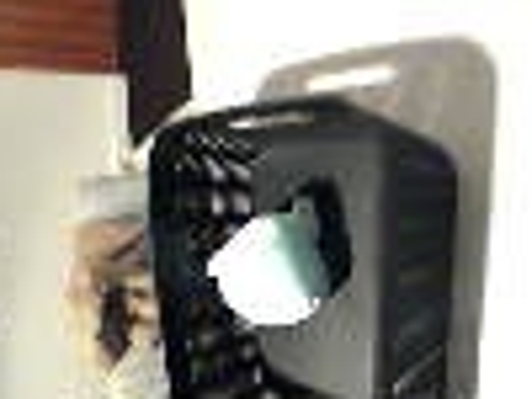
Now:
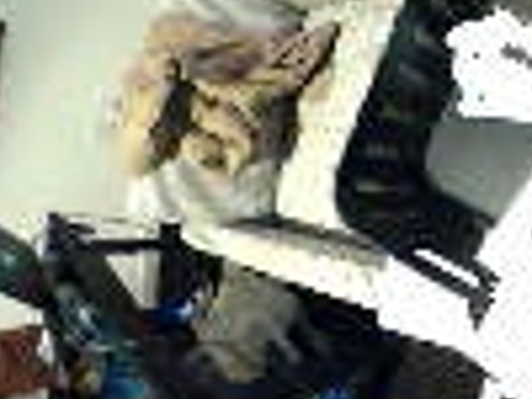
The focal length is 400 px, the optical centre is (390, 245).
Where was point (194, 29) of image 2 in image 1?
[105, 233]
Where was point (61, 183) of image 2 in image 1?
[72, 362]
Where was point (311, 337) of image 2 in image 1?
out of view
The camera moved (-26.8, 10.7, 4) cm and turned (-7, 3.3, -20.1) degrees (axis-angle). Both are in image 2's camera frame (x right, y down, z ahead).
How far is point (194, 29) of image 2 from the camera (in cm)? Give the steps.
In image 1: (105, 233)
Lens distortion: too large to triangulate
Estimated depth ≈ 82.3 cm
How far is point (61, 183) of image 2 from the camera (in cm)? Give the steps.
In image 1: (72, 362)
Lens distortion: too large to triangulate
Estimated depth ≈ 186.4 cm
